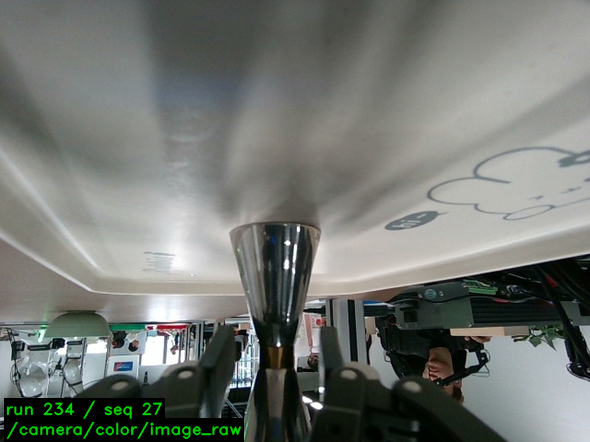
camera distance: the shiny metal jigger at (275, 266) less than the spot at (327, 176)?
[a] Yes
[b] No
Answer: b
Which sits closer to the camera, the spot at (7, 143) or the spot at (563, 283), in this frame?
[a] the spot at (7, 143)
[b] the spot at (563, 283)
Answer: a
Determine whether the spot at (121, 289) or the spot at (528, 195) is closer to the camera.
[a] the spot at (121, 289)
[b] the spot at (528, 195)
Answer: b
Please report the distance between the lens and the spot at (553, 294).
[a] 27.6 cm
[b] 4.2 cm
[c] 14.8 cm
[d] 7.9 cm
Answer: a
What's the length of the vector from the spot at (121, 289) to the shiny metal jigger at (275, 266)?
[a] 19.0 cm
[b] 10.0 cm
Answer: a
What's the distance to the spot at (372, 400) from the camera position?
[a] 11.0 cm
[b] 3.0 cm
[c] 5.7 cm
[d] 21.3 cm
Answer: a
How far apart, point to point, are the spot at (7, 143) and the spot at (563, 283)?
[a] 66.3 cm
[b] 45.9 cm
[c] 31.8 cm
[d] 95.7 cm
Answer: c
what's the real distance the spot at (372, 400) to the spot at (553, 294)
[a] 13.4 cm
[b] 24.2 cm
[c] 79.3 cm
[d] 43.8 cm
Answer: b
